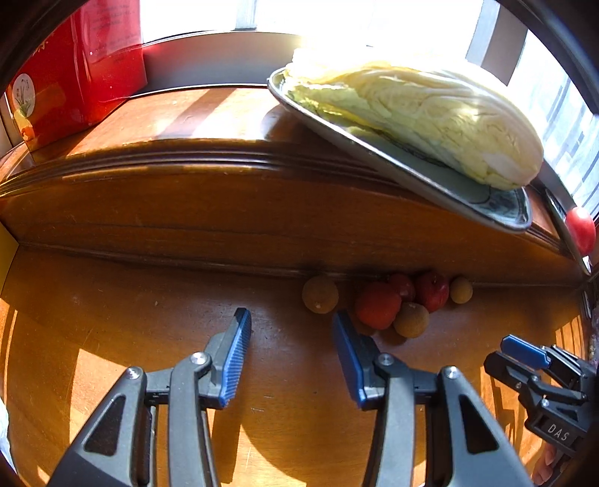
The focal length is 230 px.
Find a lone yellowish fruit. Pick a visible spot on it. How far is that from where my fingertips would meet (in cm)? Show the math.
Where the fingertips would meet: pixel (289, 315), depth ≈ 13.1 cm
Lone yellowish fruit: pixel (320, 294), depth ≈ 14.2 cm
Forward = object depth - fingertip depth = 14.2 - 13.1 = 1.1 cm
Right of the fingertips ≈ 1.9 cm
Down from the fingertips ≈ -1.0 cm
Distance = √(forward² + right² + down²) = √(1.1² + 1.9² + (-1.0)²) = 2.4 cm
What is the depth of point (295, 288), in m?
0.162
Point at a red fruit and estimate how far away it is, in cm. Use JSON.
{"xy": [378, 305], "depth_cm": 13.5}
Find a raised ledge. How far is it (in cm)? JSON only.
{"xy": [224, 209], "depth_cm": 11.5}
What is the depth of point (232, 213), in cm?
11.7
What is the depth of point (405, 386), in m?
0.060
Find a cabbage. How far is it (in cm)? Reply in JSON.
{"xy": [411, 120], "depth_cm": 7.4}
